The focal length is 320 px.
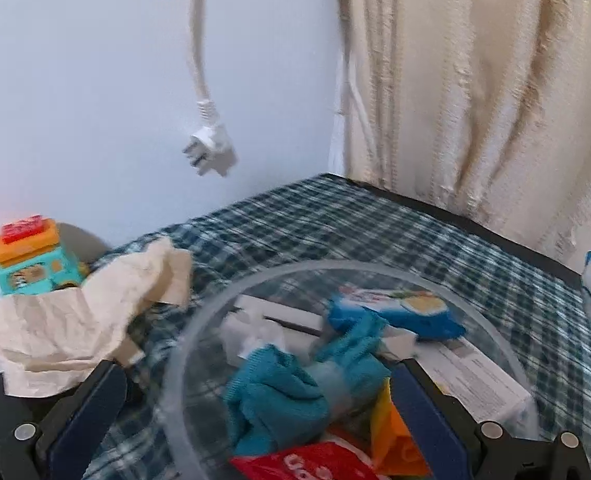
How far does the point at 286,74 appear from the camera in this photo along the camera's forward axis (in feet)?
1.40

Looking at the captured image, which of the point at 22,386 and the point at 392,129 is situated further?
the point at 392,129

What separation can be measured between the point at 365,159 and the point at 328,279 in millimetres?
329

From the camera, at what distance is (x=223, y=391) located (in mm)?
175

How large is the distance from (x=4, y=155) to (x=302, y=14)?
1.416 feet

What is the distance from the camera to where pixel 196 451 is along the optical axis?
0.11m

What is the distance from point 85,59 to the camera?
0.21 m

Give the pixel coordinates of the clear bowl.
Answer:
[475,330]

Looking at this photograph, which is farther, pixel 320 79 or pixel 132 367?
pixel 320 79

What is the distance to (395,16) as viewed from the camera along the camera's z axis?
0.36 metres

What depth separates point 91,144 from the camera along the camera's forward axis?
9.84 inches

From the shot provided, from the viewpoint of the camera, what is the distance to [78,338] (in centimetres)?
17.2

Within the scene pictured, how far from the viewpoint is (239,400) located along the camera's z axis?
4.87 inches

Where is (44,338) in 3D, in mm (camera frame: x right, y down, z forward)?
(-164, 62, 157)

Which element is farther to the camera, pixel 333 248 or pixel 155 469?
pixel 333 248

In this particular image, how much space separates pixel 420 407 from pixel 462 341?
0.440 ft

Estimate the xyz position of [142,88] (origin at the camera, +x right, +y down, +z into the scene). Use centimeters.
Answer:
(-14.7, -15.5, 27.0)

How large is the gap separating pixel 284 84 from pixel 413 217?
267 millimetres
